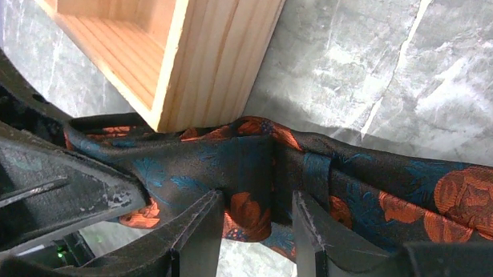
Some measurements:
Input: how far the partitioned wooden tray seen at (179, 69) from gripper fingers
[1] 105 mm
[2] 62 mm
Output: [2]
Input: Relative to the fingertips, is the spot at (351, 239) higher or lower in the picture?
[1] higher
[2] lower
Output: [2]
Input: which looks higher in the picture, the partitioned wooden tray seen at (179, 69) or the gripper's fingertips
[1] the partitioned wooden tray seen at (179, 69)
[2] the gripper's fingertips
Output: [1]
